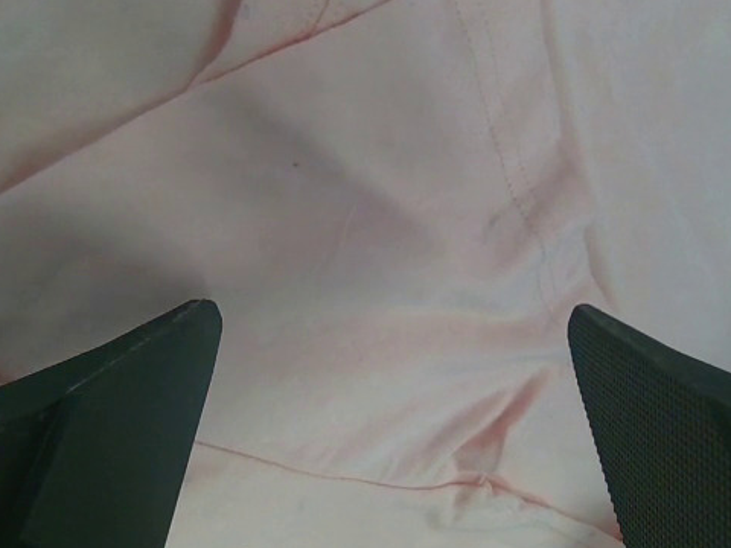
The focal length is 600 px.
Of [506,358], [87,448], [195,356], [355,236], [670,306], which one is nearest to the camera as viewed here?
[87,448]

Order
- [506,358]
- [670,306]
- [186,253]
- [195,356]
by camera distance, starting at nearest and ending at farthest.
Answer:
[195,356] → [186,253] → [506,358] → [670,306]

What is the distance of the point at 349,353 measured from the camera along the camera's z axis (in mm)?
202

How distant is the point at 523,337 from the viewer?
0.24 metres

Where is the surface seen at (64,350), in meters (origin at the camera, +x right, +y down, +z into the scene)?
(-0.076, 0.019, 0.155)

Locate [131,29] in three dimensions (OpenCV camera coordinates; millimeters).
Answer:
(-52, -54, 131)

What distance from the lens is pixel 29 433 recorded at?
8.1 cm

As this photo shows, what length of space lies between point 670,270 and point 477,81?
158 mm

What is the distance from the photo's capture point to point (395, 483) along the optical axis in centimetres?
24.2

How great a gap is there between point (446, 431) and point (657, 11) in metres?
0.18

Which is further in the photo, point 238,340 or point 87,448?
point 238,340

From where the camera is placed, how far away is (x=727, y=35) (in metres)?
0.23

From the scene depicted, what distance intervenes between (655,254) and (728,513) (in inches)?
8.33

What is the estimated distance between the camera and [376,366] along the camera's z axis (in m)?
0.21

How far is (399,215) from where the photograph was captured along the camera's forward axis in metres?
0.19

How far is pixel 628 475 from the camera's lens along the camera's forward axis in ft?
0.36

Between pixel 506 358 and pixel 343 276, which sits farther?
pixel 506 358

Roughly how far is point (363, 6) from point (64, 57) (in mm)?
73

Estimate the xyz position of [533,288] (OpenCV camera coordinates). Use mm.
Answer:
(67, 6, 234)

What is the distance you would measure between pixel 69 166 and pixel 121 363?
5.7 cm

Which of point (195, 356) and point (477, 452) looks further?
point (477, 452)

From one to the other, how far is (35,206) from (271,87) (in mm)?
62

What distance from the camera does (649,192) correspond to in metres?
0.24
